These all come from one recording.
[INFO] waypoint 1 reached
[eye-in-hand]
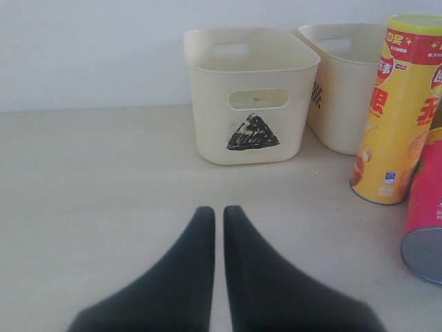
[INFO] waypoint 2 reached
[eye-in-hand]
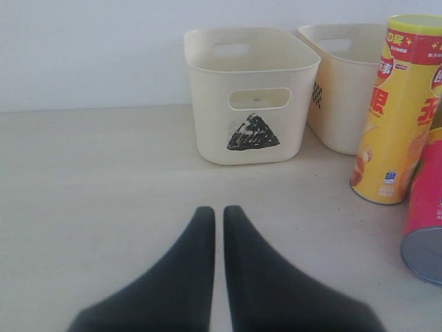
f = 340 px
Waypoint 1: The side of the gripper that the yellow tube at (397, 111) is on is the right.
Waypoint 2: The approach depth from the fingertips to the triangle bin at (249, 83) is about 31.0cm.
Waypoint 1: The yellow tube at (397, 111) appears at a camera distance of 35.1cm.
